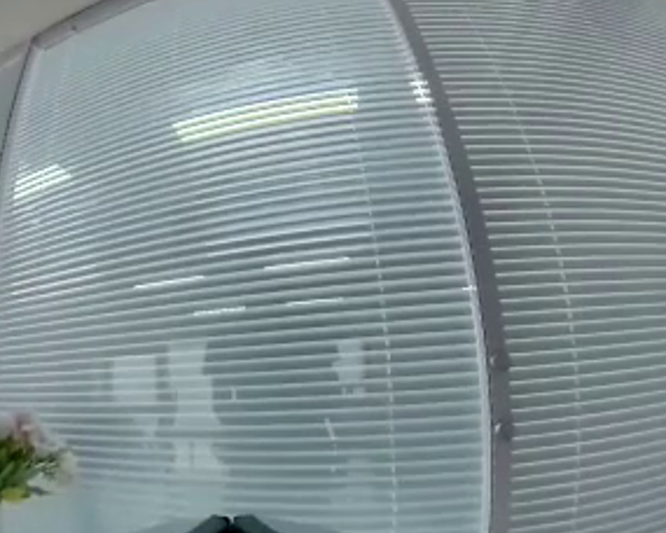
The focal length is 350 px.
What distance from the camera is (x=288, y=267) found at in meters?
0.58

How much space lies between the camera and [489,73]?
0.70m

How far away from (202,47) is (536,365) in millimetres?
922

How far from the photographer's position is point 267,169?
639mm

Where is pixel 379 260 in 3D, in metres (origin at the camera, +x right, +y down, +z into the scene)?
(0.075, -0.010, 0.586)

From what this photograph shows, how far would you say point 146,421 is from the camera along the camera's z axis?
1.663ft

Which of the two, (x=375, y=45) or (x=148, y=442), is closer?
(x=148, y=442)

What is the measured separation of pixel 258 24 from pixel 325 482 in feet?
3.11

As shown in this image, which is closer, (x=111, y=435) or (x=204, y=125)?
(x=111, y=435)

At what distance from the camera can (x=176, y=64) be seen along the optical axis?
73.4cm

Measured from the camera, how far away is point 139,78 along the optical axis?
730mm

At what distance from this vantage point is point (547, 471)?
48.8 cm

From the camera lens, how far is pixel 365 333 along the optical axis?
55.1 centimetres

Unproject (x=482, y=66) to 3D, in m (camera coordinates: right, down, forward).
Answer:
(0.314, -0.411, 0.706)

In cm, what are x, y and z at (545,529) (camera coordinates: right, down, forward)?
(37.4, 39.7, 45.7)

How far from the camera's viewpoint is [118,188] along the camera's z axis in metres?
0.64

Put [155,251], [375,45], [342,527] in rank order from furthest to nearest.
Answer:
[375,45] → [155,251] → [342,527]

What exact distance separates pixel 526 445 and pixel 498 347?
0.16 meters

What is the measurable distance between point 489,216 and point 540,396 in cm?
30.2

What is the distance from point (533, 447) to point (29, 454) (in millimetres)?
802

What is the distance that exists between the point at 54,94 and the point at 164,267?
661mm

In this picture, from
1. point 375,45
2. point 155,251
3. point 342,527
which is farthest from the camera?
point 375,45

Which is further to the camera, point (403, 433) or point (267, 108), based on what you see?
point (267, 108)
